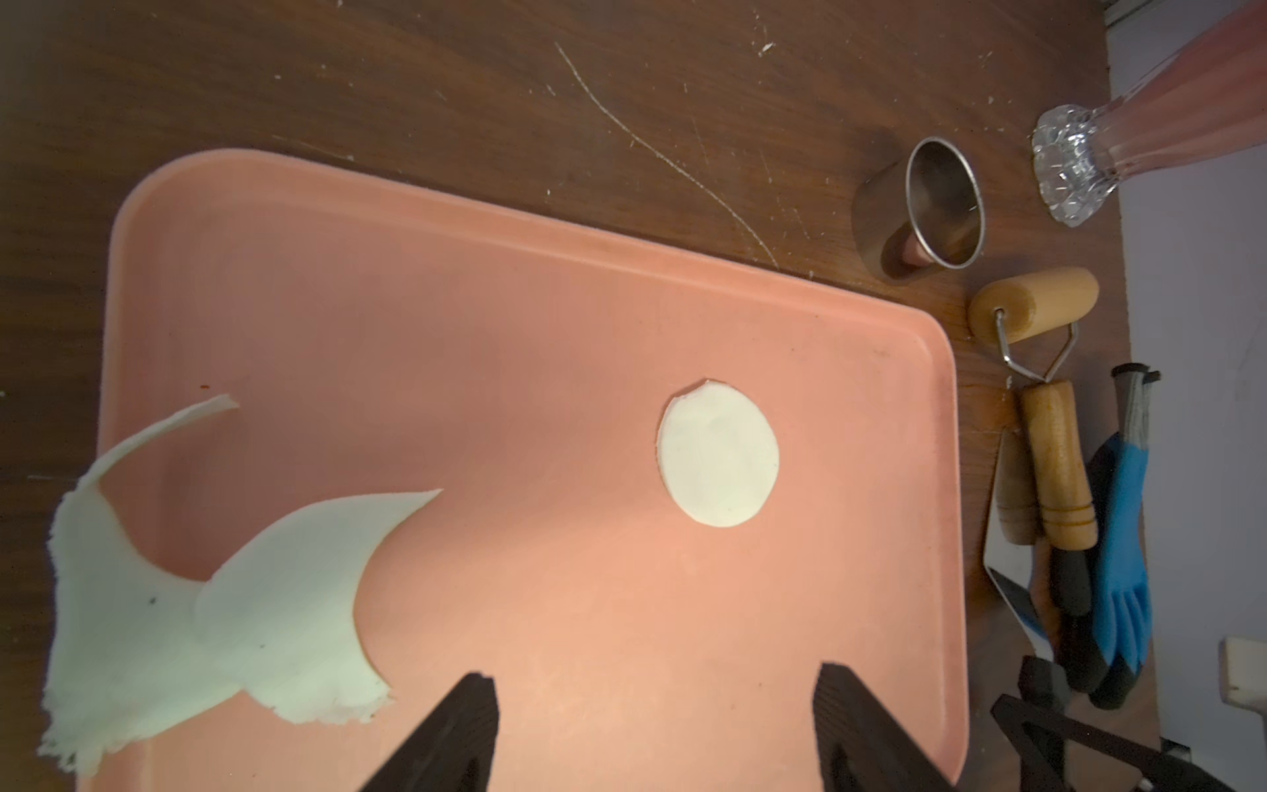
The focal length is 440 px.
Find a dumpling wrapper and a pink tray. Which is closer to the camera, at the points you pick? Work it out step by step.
Dumpling wrapper: pixel (719, 447), depth ~ 21.7 cm
Pink tray: pixel (433, 339), depth ~ 16.7 cm
Depths: 16.7 < 21.7
Closer: pink tray
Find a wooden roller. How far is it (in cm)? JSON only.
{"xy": [1044, 301], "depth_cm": 29.0}
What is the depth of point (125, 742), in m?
0.121
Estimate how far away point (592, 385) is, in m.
0.193
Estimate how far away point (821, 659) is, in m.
0.238
